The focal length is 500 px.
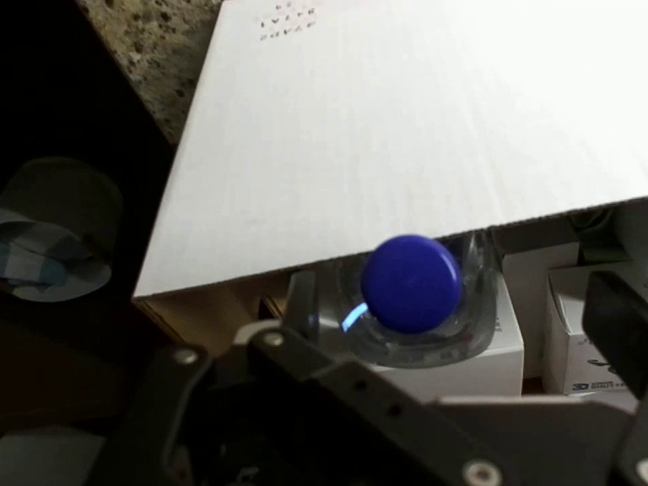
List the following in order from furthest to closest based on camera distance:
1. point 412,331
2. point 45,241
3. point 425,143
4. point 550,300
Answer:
point 45,241 → point 550,300 → point 425,143 → point 412,331

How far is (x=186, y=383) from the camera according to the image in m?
0.101

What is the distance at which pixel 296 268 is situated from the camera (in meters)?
0.177

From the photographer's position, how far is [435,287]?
14.1 cm

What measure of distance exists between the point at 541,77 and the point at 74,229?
61.02 inches

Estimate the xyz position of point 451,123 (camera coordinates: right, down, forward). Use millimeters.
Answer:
(52, -48, 197)

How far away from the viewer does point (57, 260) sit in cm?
170.5

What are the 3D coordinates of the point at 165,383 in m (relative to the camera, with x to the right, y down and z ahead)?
(-0.031, 0.028, 0.101)

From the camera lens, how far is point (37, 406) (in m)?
1.579

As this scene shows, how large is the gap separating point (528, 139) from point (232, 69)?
0.176 metres

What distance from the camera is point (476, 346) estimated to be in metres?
0.184

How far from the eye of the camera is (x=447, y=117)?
0.200 m

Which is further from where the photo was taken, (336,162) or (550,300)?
(550,300)

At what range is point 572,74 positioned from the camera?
0.638 ft

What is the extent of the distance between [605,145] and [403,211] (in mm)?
74

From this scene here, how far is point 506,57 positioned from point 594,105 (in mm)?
51

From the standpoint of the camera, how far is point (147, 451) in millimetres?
84

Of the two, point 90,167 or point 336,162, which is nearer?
point 336,162

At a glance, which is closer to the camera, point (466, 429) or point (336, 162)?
point (466, 429)

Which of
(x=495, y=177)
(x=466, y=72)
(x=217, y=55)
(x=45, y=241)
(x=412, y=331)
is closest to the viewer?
(x=412, y=331)

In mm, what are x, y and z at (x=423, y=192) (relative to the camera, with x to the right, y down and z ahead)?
(36, -18, 178)

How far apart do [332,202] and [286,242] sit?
0.024 meters

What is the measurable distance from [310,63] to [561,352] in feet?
0.800
